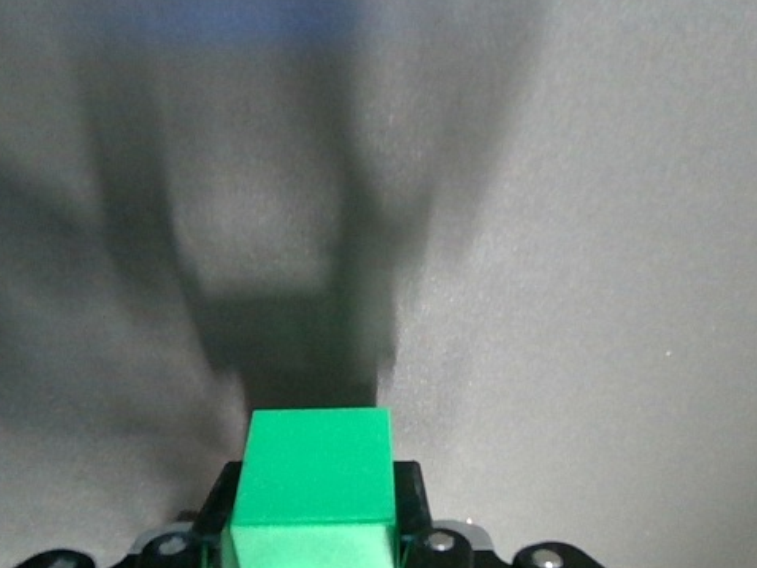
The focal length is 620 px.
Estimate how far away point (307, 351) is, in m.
0.17
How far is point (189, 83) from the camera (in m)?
0.12
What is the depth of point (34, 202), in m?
0.14
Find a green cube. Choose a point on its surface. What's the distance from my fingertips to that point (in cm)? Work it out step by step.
Where the fingertips would meet: pixel (323, 523), depth ≈ 16.4 cm
Green cube: pixel (318, 516), depth ≈ 12.6 cm
Forward = object depth − fingertip depth = 12.6 − 16.4 = -3.8 cm
Right of the fingertips ≈ 0.1 cm
Down from the fingertips ≈ -1.6 cm
Total distance = √(forward² + right² + down²) = √((-3.8)² + 0.1² + (-1.6)²) = 4.1 cm
